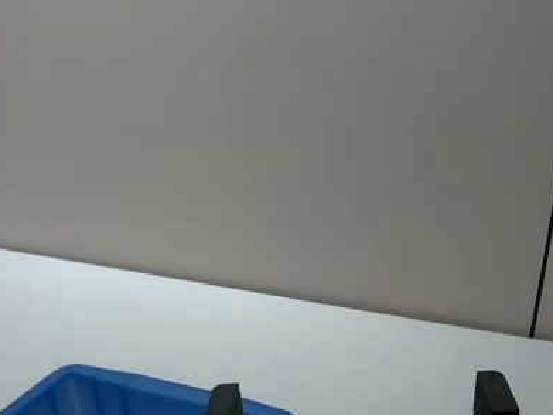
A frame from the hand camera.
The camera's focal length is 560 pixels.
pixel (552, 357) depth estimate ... 49.5 centimeters
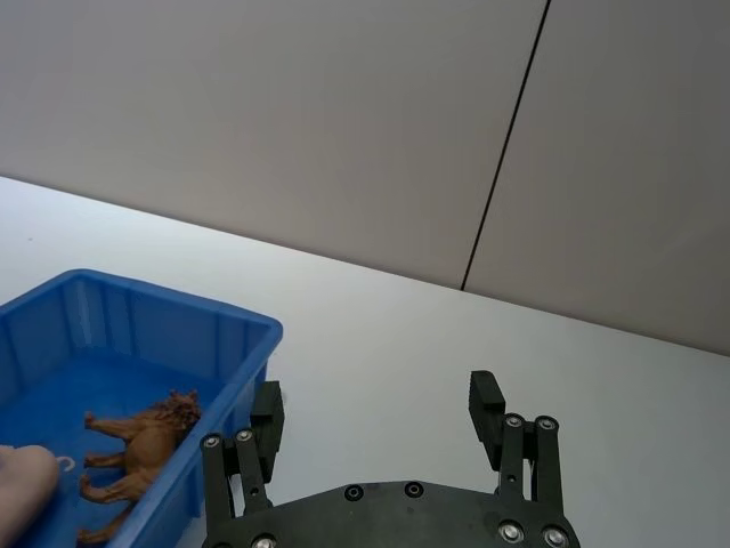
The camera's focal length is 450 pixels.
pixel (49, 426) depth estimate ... 29.9 centimeters
